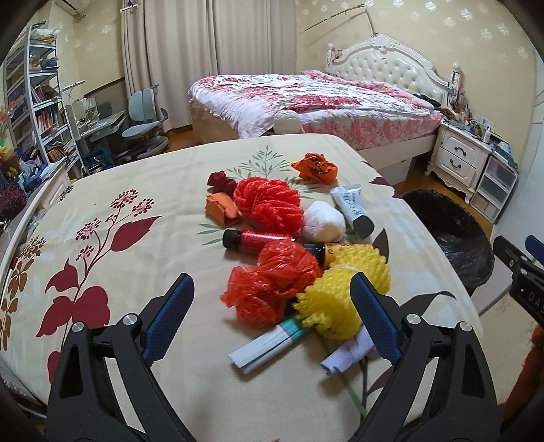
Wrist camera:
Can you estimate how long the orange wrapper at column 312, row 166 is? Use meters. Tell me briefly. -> Roughly 0.062 m at its longest.
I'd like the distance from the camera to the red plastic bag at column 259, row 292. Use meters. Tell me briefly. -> I'd estimate 0.141 m.
